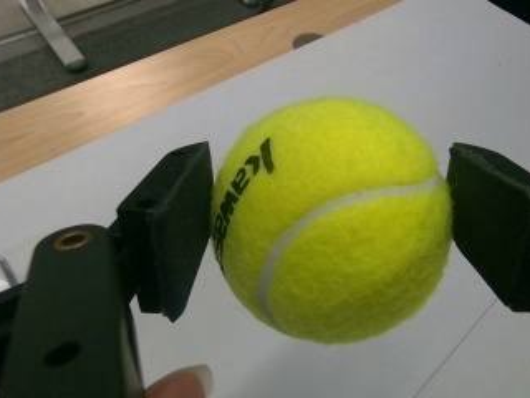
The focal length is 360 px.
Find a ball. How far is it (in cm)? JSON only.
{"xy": [332, 218], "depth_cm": 6.6}
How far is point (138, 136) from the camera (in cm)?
30.5
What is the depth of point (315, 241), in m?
0.067
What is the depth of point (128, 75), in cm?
37.7
